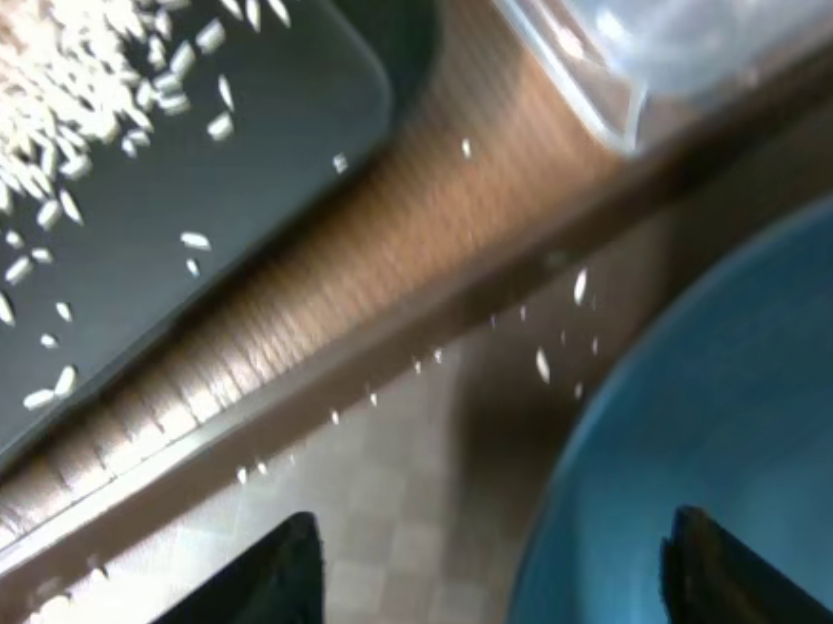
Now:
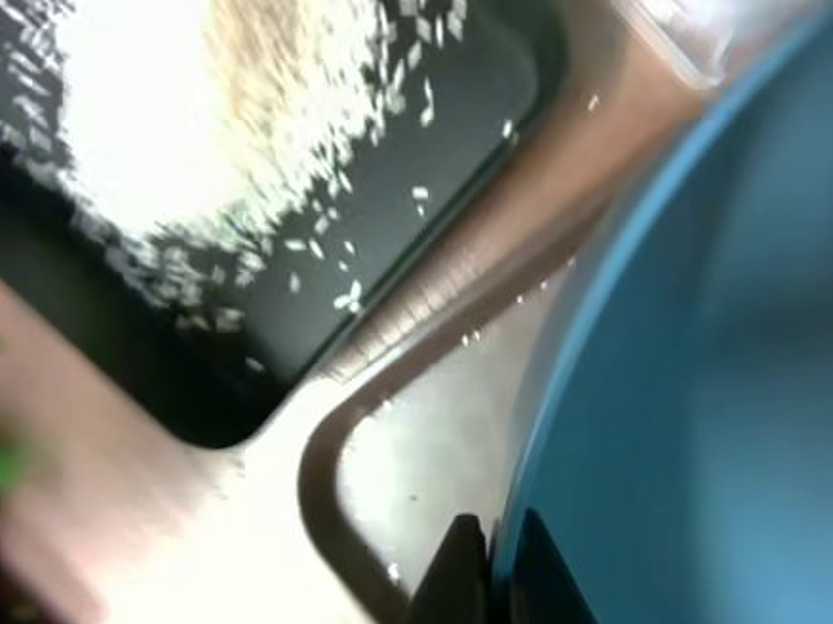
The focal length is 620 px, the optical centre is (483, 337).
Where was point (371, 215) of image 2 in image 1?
[109, 265]
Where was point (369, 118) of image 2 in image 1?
[125, 116]
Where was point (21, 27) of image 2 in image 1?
out of view
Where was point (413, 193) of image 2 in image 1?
[184, 239]
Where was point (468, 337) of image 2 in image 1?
[247, 471]
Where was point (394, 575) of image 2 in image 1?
out of view
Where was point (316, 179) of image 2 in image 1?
[19, 197]
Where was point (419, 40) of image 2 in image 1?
[220, 19]
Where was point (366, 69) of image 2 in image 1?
[127, 45]
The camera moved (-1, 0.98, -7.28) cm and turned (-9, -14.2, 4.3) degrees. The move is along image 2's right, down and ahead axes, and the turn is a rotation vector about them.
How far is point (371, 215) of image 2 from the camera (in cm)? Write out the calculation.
Same point in image 1: (109, 265)
Lens distortion: small
With the camera's turn undone = (109, 265) rotated by (9, 14.2, -4.3) degrees = (281, 198)
Disparity in x = 281 - 371 = -90 px
Pixels from centre = 281 - 483 = -202 px
Depth = (focal length * move right - pixels from centre * move ahead) / disparity = (620 * (-1) - (-202) * (-7.28)) / (-90) = (-620 - 1470.56) / (-90) = -2090.56 / (-90) = 23.2 cm
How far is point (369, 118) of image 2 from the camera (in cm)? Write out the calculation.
Same point in image 1: (125, 116)
Lens distortion: small
With the camera's turn undone = (125, 116) rotated by (9, 14.2, -4.3) degrees = (274, 51)
Disparity in x = 274 - 369 = -95 px
Pixels from centre = 274 - 483 = -209 px
Depth = (focal length * move right - pixels from centre * move ahead) / disparity = (620 * (-1) - (-209) * (-7.28)) / (-95) = (-620 - 1521.52) / (-95) = -2141.52 / (-95) = 22.5 cm
